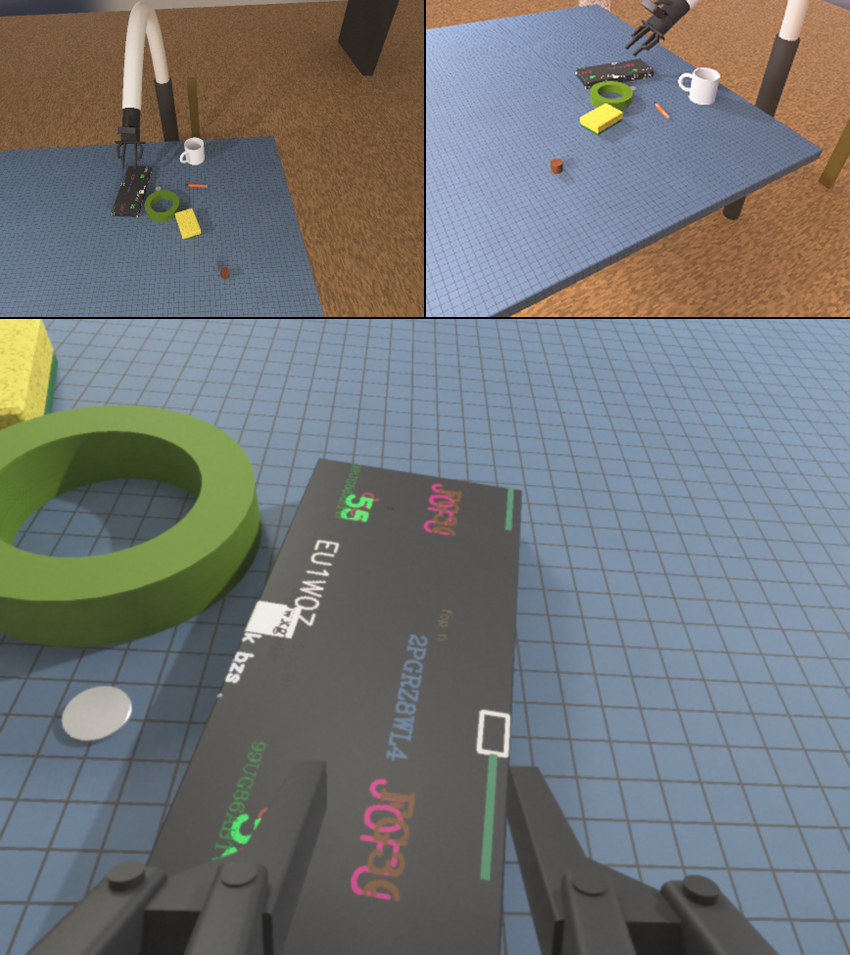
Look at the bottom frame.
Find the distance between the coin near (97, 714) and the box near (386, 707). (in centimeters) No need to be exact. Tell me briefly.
Approximately 9 centimetres.
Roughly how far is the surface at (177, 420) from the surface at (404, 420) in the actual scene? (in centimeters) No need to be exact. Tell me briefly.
That's roughly 12 centimetres.
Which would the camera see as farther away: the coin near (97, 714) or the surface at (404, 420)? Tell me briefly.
The surface at (404, 420) is the farther one.
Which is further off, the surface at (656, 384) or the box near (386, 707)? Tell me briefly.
Farther: the surface at (656, 384)
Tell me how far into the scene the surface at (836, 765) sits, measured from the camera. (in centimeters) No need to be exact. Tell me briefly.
The depth is 21 centimetres.
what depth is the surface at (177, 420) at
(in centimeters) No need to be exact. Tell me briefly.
Roughly 26 centimetres.
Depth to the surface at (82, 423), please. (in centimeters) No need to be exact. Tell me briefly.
The surface at (82, 423) sits about 25 centimetres away.
